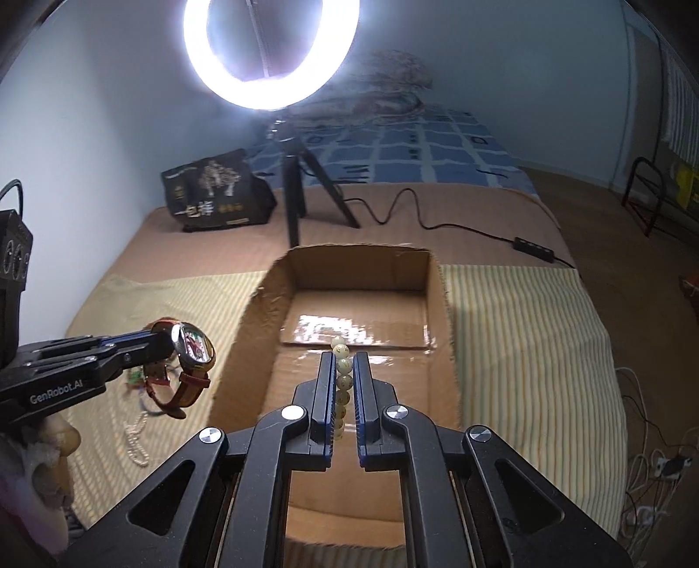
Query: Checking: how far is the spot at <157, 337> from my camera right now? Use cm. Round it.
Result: Roughly 14 centimeters.
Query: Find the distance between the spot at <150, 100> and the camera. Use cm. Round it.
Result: Roughly 49 centimeters.
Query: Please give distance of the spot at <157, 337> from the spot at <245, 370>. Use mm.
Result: Roughly 100 millimeters.
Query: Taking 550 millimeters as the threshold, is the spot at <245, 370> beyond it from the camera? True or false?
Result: False.
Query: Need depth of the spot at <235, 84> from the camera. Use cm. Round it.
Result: Roughly 25 centimeters.
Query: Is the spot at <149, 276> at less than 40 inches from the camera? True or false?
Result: True.
